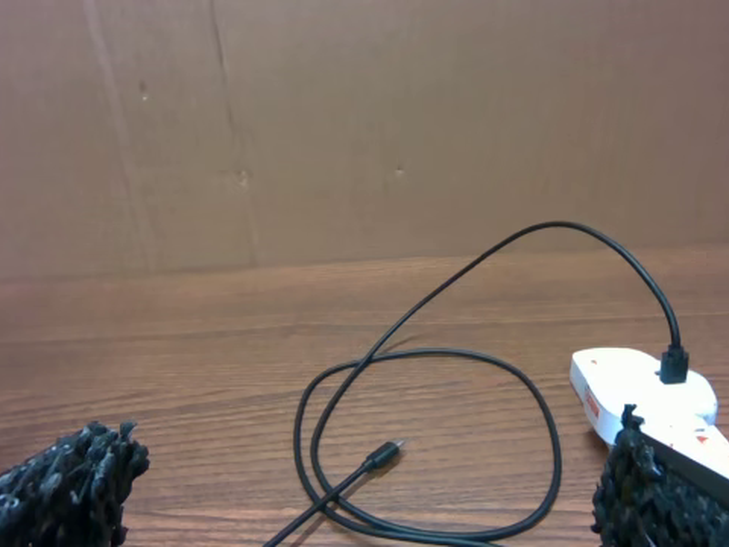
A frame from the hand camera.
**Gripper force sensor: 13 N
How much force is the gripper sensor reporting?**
13 N

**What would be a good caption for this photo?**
A looped black cable plugged into a white device between two dark gripper fingers.

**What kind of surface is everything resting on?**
A brown wood-grain tabletop

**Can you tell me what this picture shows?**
A black cable lies loosely looped on a wood-grain surface, with one end attached to a white object on the right and dark, rough-textured gripper fingers at the lower corners.

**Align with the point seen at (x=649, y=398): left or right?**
Right.

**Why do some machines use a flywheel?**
A flywheel stores rotational energy and helps keep the machine's speed steady.

